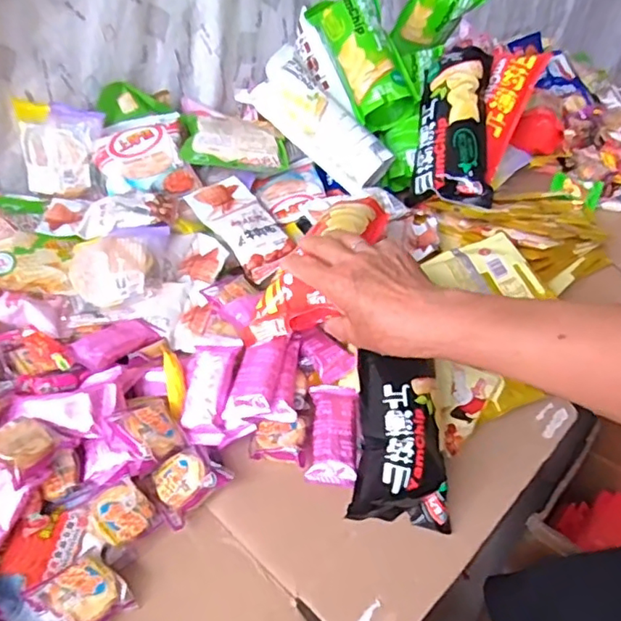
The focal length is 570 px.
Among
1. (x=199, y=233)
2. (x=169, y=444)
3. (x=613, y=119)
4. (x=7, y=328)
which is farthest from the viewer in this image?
(x=613, y=119)

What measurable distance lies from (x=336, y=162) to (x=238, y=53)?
0.810 ft

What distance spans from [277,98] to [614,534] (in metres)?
0.776

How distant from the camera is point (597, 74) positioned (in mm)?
1210

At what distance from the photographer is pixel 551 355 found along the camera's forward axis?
13.05 inches

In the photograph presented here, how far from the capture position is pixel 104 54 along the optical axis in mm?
687

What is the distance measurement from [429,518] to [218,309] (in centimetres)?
27.3

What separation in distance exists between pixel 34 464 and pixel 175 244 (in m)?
0.281

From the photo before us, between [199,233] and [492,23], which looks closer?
[199,233]

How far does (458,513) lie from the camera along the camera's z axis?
46.6 centimetres

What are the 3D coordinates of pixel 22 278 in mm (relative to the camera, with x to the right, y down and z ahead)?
(-285, -32, 564)

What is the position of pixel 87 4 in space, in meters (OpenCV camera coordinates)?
(-0.255, -0.350, 0.651)

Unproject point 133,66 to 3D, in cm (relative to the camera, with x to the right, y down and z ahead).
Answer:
(-22.4, -30.8, 71.8)

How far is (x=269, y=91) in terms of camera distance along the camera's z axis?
2.415 feet

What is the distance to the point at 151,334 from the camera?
551mm

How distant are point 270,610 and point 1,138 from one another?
0.577 meters

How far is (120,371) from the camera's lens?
0.512 m

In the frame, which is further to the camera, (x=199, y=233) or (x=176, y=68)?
(x=176, y=68)

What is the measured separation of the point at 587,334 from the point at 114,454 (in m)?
0.356

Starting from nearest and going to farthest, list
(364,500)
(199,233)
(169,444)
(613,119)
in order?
(364,500), (169,444), (199,233), (613,119)

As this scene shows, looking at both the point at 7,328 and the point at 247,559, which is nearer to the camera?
the point at 247,559

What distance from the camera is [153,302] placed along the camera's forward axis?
570 millimetres

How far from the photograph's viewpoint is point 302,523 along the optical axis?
1.473 feet
